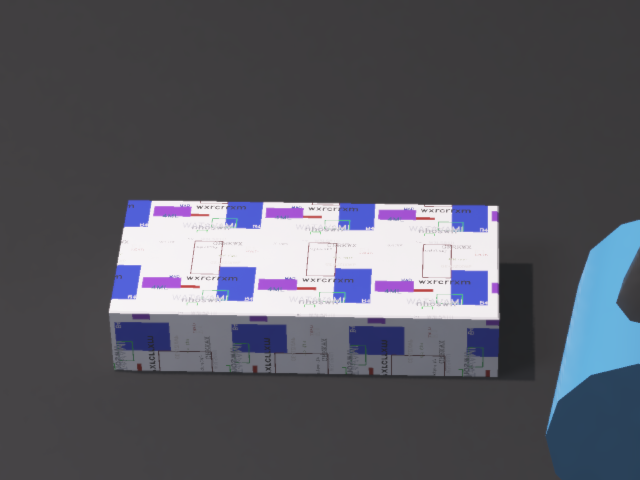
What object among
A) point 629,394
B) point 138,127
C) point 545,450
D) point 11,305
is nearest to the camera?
point 629,394

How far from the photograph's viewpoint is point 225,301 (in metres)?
1.197

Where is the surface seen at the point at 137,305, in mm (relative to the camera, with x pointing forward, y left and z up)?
(1196, 84, -30)

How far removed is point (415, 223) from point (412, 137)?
0.124 metres

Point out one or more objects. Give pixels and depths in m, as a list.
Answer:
- box [307, 288]: 1.203 m

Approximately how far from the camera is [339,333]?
3.918ft

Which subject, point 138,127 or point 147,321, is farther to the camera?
point 138,127

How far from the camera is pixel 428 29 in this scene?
56.48 inches

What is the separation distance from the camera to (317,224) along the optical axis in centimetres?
124.1

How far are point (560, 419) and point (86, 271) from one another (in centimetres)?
38.7

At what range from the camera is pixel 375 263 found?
1.217 m

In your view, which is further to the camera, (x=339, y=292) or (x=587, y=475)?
(x=339, y=292)

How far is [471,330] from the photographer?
1.189 m

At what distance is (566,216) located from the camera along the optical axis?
51.22 inches

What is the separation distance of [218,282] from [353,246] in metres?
0.068

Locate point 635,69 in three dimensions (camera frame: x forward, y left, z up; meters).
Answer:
(1.401, -0.170, 0.092)

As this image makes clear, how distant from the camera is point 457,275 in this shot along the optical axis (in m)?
1.209

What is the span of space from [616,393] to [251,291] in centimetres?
30.3
